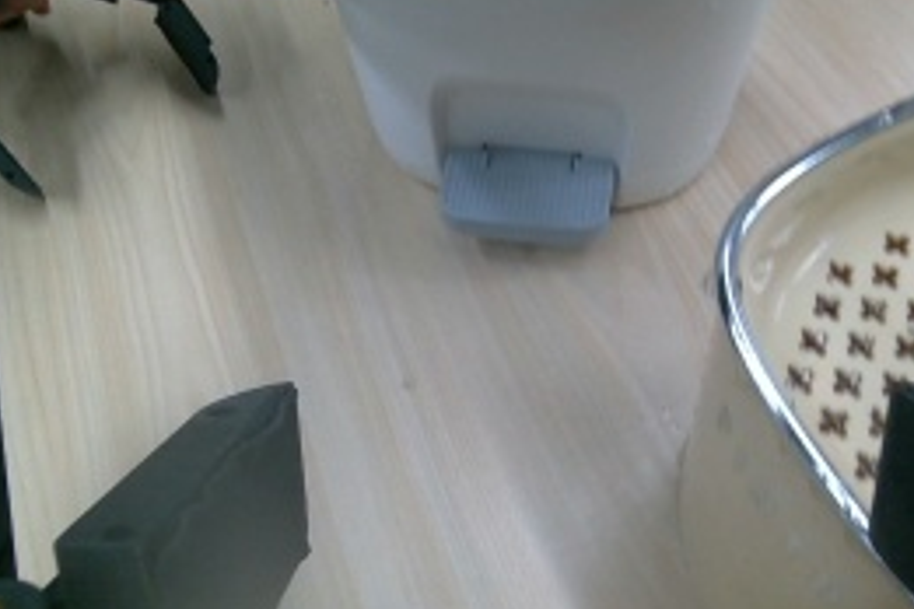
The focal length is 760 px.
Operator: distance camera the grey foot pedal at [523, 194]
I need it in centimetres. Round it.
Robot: About 30 centimetres from the camera.
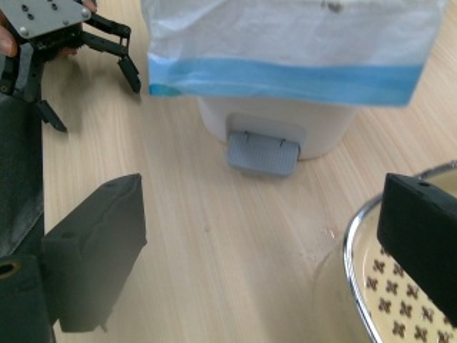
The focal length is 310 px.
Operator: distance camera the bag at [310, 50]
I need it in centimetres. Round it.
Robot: About 15 centimetres from the camera.
